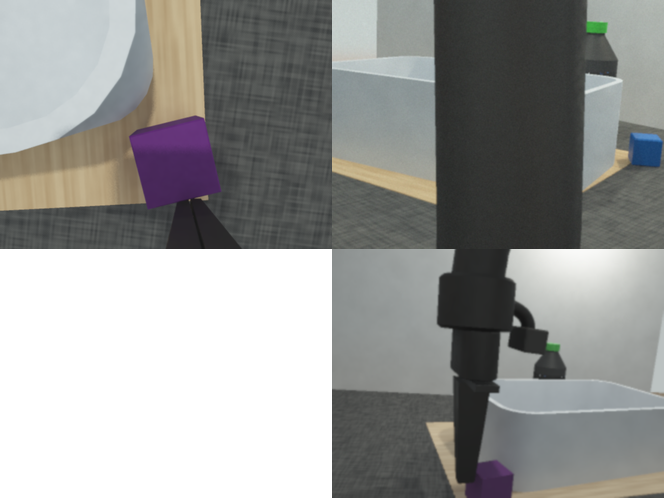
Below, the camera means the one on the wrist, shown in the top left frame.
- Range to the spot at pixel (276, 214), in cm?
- Roughly 15.8 cm.
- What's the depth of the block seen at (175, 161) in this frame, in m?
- Approximately 0.119 m.
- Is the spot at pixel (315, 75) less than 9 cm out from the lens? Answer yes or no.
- No
